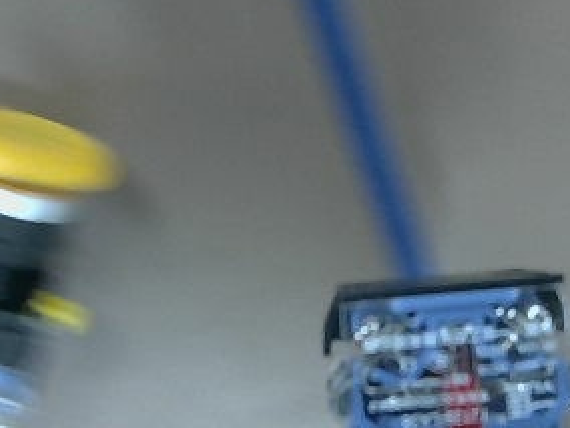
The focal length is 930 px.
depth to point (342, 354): 0.131m
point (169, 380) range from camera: 0.261m
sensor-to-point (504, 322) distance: 0.129m
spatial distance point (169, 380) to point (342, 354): 0.138m
